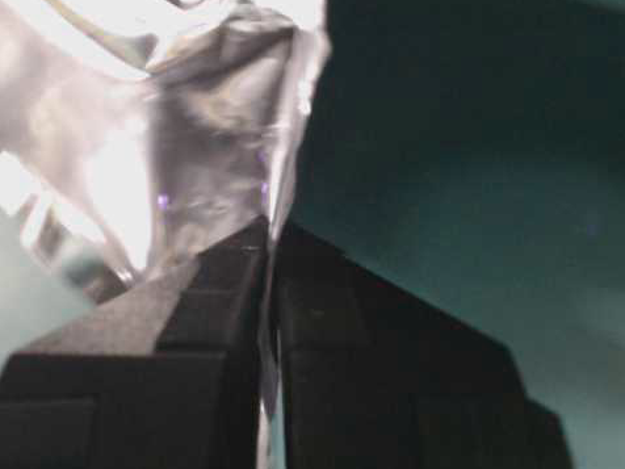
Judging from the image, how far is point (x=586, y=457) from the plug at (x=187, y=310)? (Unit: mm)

no plug in view

